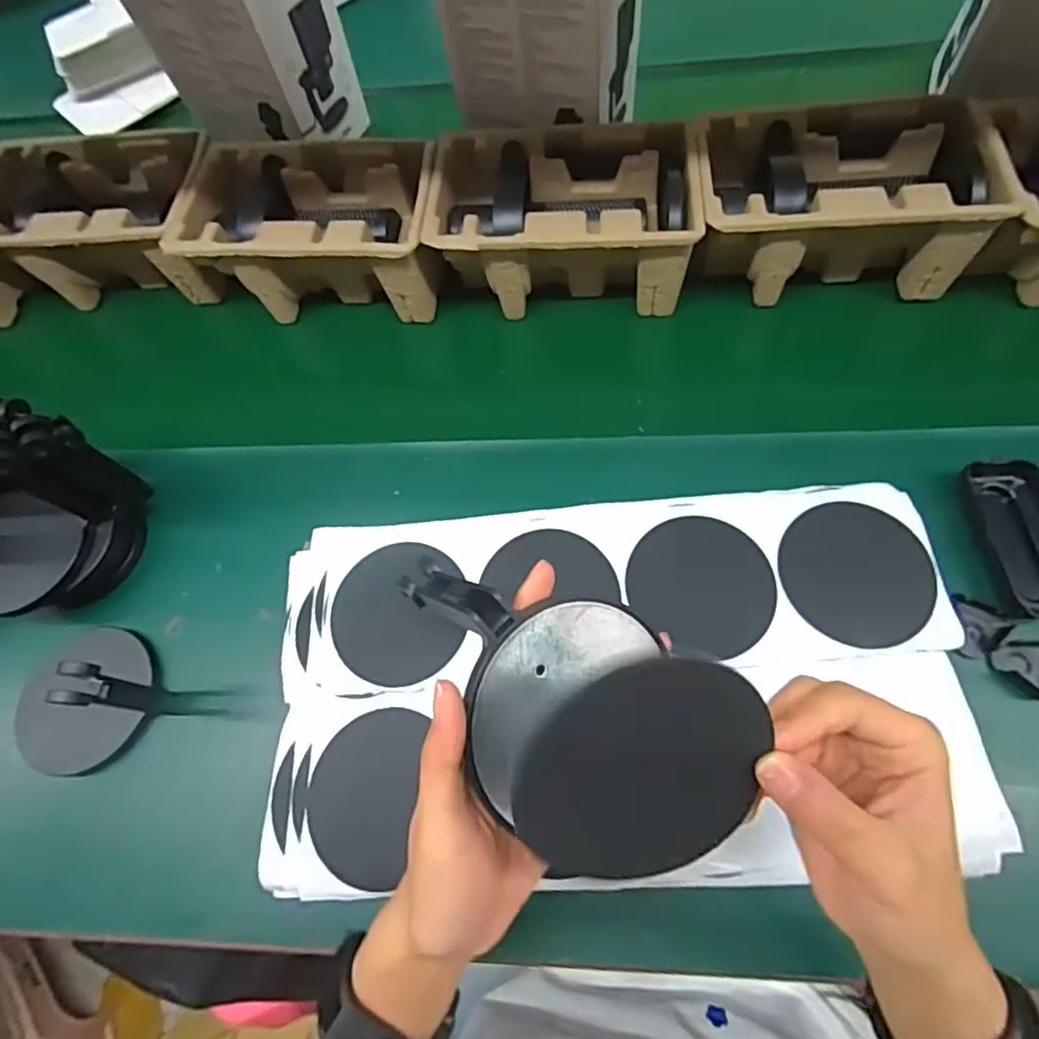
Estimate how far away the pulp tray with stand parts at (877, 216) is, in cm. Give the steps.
Edge pixels: (704, 211), (1019, 199)
True span ≈ 27.3 cm
Span in the image = √((1019 − 704)² + (211 − 199)²) = 315 px
Focal length ≈ 630 px
Distance from the camera = focal length × true span ÷ span in the image = 630 × 27.3 ÷ 315 = 54.6 cm
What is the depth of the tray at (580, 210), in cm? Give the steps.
Edge pixels: (422, 224), (705, 226)
True span ≈ 25.6 cm
Span in the image = √((705 − 422)² + (226 − 224)²) = 283 px
Distance from the camera = focal length × true span ÷ span in the image = 630 × 25.6 ÷ 283 = 57.0 cm
